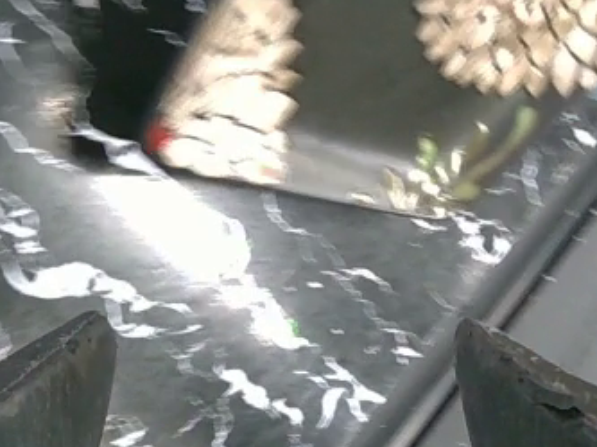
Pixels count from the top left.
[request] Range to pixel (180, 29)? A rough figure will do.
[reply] Maybe 33 centimetres.
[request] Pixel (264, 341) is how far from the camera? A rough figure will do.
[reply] 36 centimetres, roughly.
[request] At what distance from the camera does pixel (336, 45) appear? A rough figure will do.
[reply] It's about 26 centimetres away.
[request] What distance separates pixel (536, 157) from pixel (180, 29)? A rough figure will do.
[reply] Approximately 24 centimetres.
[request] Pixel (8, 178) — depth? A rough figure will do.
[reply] That's 29 centimetres.
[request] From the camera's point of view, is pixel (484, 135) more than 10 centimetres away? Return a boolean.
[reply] true
